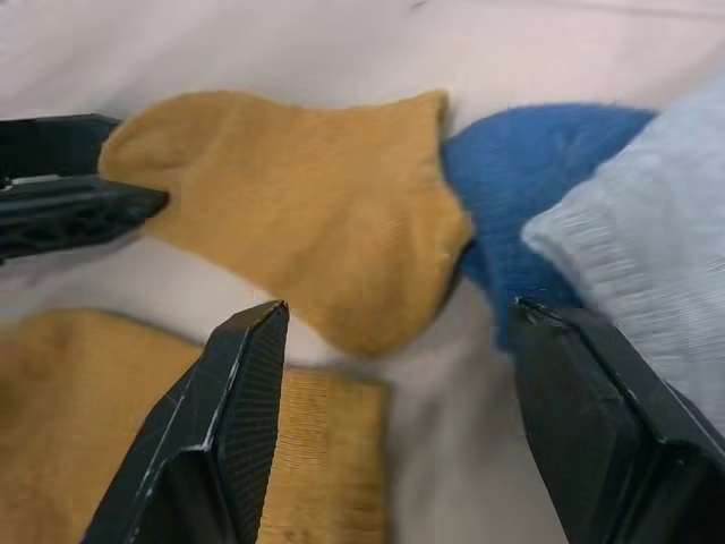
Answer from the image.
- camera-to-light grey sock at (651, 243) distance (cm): 10
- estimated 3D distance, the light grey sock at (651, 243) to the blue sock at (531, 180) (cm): 4
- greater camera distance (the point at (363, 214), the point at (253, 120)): point at (253, 120)
